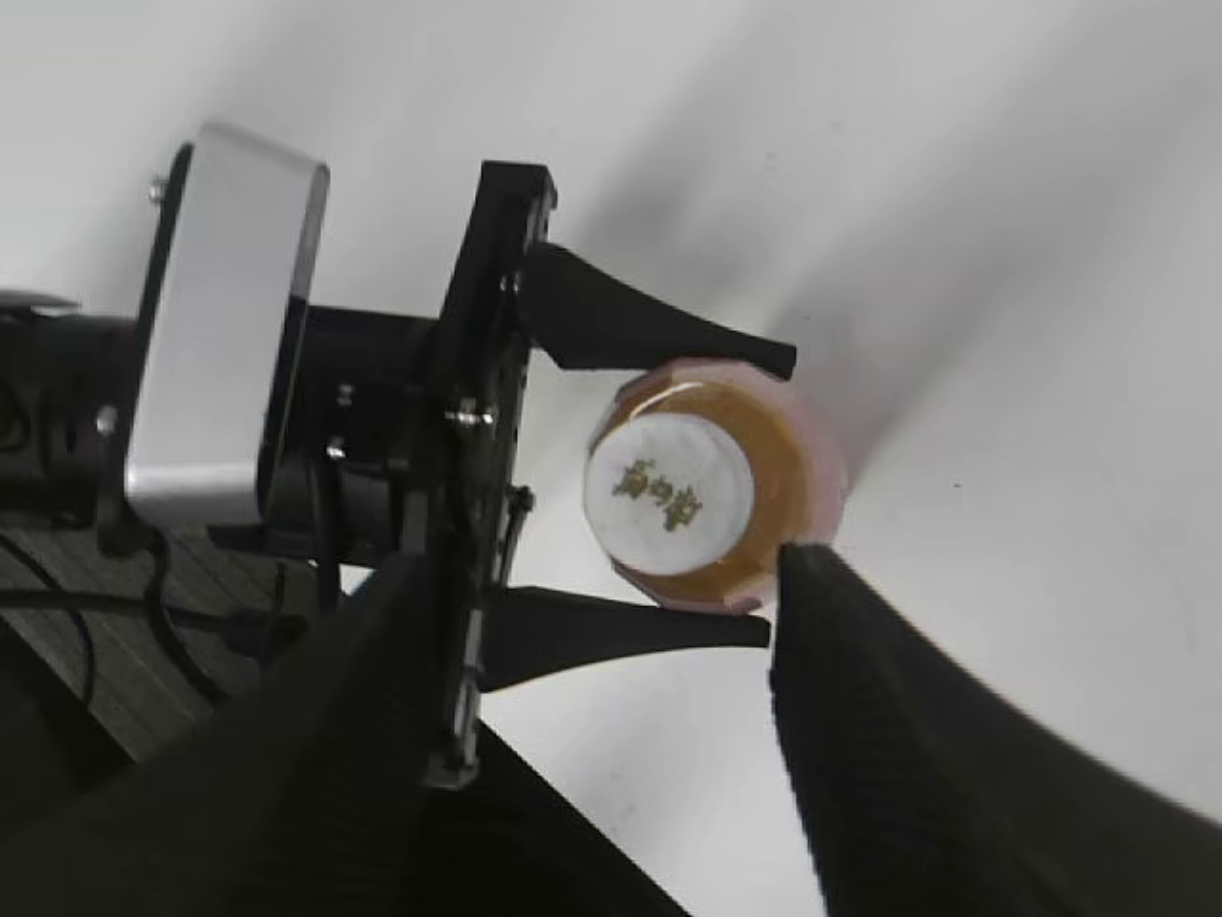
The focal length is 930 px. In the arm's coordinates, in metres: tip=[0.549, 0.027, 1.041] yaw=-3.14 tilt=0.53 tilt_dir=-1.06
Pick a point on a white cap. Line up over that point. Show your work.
White cap: pixel (669, 476)
Where the gripper would land: (674, 572)
Error right in the picture ≈ -0.001 m
Error up in the picture ≈ 0.017 m
Picture right, in the arm's axes = (cos(yaw), sin(yaw)) = (cos(-3.14), sin(-3.14)) = (-1.000, -0.002)
Picture up, in the arm's axes = (-sin(yaw), cos(yaw)) = (0.002, -1.000)
Move = error right × picture right + error up × picture up = -0.001 × (-1.000, -0.002) + 0.017 × (0.002, -1.000) = (0.001, -0.017) m
Target = tip + move = (0.549, 0.027) + (0.001, -0.017) = (0.550, 0.010) m
Distance to move = √(0.001² + (-0.017)²) = 0.017 m
Lined up to begin with (within 0.02 m)? 0.017 < 0.02, so yes
